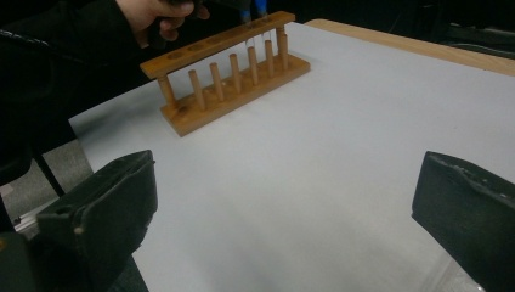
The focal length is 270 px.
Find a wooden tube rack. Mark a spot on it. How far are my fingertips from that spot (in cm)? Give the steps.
Where the fingertips would meet: at (277, 161), depth: about 11.2 cm
Wooden tube rack: at (190, 112), depth: about 36.9 cm
Ahead = object depth - fingertip depth = 36.9 - 11.2 = 25.7 cm
Right of the fingertips: about -10.2 cm
Down from the fingertips: about -5.3 cm
Straight-line distance = sqrt(ahead^2 + right^2 + down^2) = sqrt(25.7^2 + (-10.2)^2 + (-5.3)^2) = 28.2 cm
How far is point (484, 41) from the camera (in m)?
1.649
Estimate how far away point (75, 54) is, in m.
0.317
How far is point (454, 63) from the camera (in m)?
0.401
